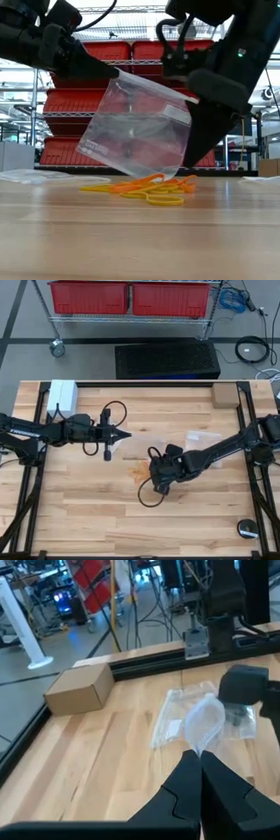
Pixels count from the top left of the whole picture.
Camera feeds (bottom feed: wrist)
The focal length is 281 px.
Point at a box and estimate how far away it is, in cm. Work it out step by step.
Location: (78, 688)
Edges: (44, 696), (113, 683)
Apparent span = sqrt((113 - 44)**2 + (696 - 683)**2) = 70 px
True span ~ 13.8 cm
Depth = focal length * true span / apparent span = 281 * 13.8 / 70 = 55.4 cm
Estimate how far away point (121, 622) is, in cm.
369.3
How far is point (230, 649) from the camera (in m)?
0.58
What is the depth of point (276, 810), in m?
0.06
